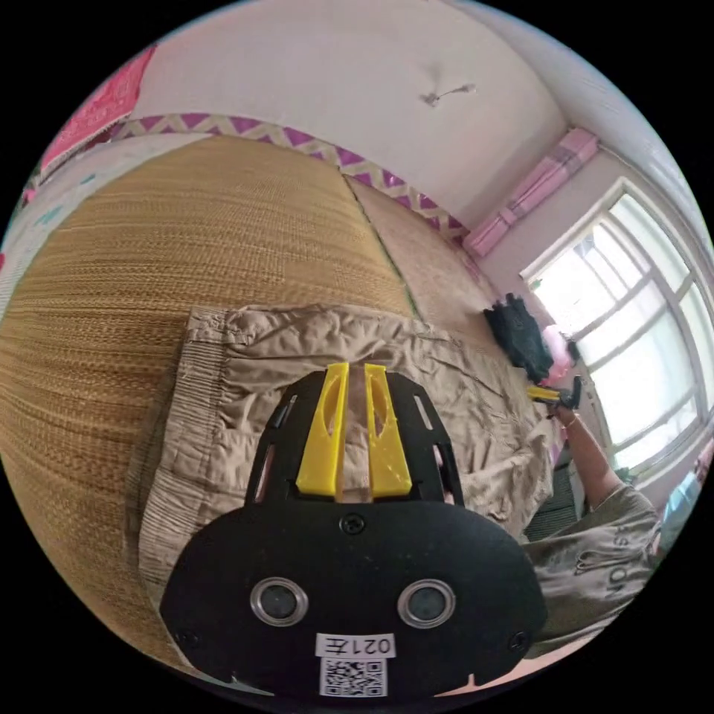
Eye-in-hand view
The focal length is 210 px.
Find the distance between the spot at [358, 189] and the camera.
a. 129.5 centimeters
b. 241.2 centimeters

a.

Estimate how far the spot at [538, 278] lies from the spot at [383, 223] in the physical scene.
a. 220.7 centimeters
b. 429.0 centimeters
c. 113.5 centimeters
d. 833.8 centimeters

a.

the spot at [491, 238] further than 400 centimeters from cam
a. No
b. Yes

a.

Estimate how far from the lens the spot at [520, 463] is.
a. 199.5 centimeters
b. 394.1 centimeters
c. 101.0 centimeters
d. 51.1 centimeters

d.

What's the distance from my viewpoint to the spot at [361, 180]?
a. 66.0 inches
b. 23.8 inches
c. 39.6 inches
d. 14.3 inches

a.

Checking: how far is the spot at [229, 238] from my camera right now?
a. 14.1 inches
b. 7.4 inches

a.

